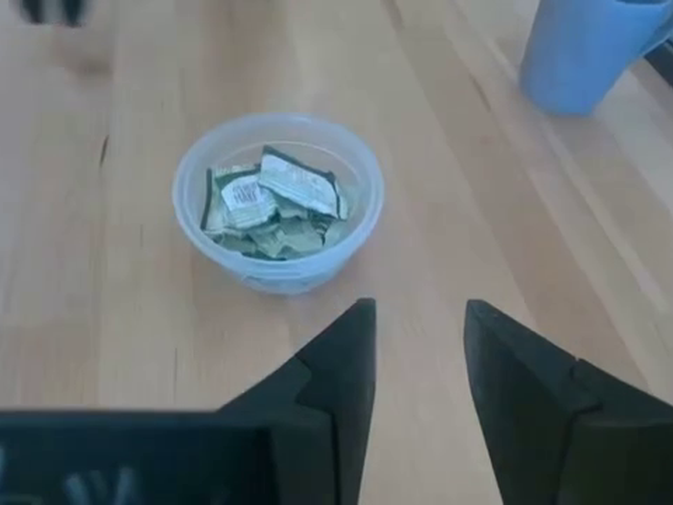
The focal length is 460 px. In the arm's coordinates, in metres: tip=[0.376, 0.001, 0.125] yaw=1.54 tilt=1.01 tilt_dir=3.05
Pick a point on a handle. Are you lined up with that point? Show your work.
Handle: at (661, 37)
Where the gripper would land, going straight down: (376, 459)
Offset right in the picture ≈ 0.212 m
Offset up in the picture ≈ 0.291 m
Picture right, in the arm's axes = (cos(yaw), sin(yaw)) = (cos(1.54), sin(1.54)) = (0.031, 1.000)
Picture up, in the arm's axes = (-sin(yaw), cos(yaw)) = (-1.000, 0.031)
Move = offset right · picture right + offset up · picture up = 0.212 · (0.031, 1.000) + 0.291 · (-1.000, 0.031) = (-0.284, 0.221) m
Goal = tip + move = (0.376, 0.001) + (-0.284, 0.221) = (0.092, 0.222) m
Distance to move = √((-0.284)² + 0.221²) = 0.360 m
Lined up (within 0.02 m)? 0.360 ≥ 0.02, so no
